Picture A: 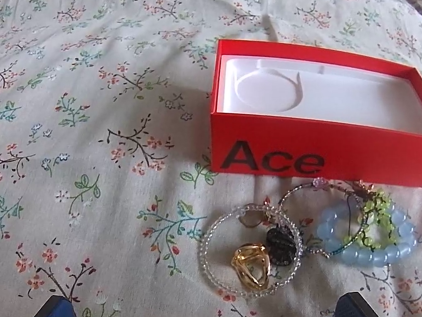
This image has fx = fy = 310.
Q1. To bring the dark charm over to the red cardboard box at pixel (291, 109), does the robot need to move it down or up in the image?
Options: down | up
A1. up

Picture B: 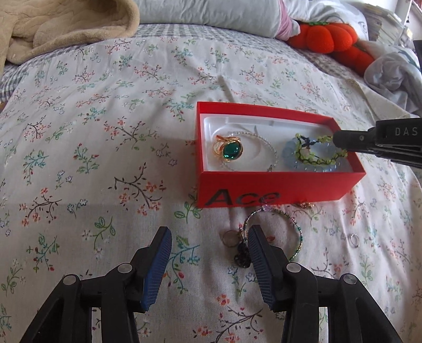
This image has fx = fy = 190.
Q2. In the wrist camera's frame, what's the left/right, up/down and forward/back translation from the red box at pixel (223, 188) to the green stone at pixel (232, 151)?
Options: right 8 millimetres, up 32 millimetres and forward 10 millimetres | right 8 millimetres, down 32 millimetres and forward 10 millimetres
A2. right 8 millimetres, up 32 millimetres and forward 10 millimetres

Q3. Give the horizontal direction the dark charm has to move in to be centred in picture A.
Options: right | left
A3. left

